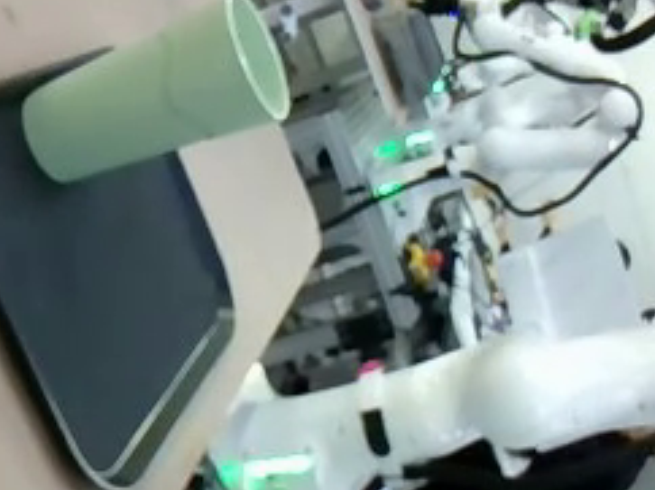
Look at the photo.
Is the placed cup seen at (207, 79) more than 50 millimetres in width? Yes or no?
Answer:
yes
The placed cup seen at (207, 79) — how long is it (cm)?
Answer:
17.4 centimetres
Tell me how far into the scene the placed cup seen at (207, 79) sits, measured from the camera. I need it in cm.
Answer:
56.7 centimetres
